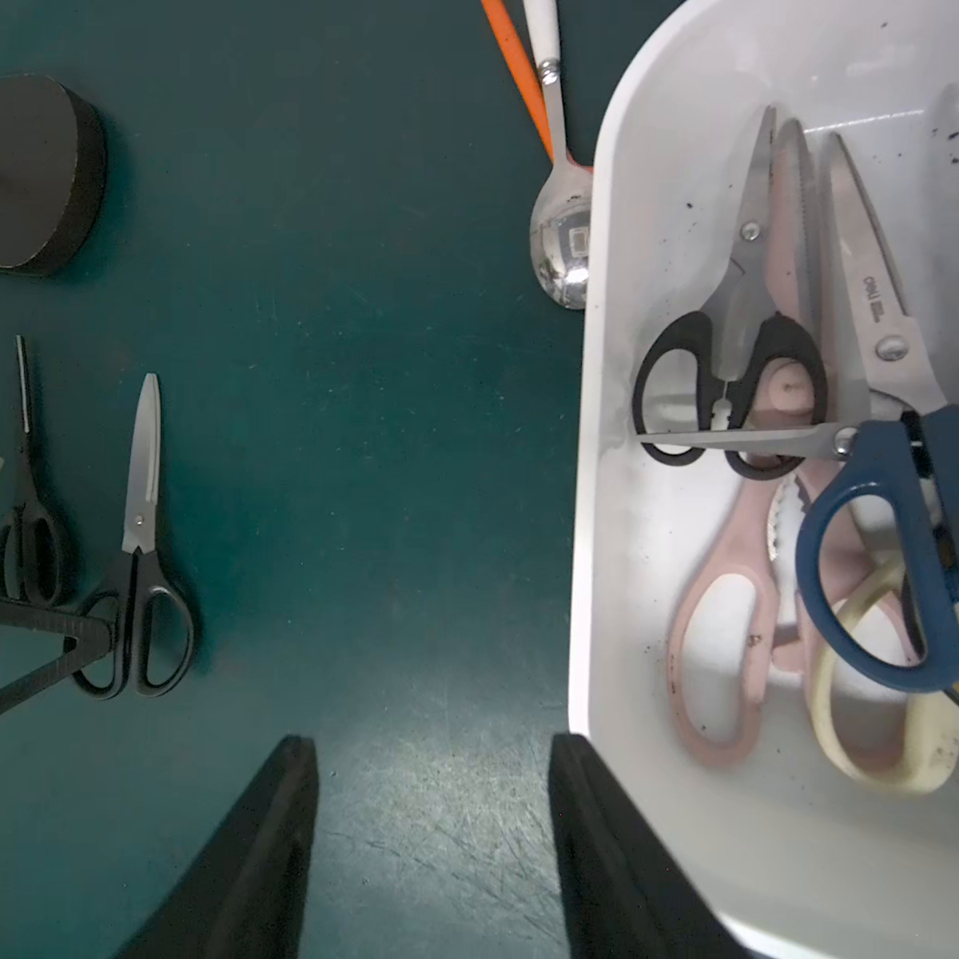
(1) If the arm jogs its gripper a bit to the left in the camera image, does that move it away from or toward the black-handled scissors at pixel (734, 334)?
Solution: Away from.
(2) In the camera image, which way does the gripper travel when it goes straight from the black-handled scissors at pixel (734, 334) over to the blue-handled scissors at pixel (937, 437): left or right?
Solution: Right.
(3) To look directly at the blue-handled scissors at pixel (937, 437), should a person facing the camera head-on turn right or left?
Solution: Left.
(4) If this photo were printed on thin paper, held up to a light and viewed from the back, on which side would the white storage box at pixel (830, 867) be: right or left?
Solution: Left.
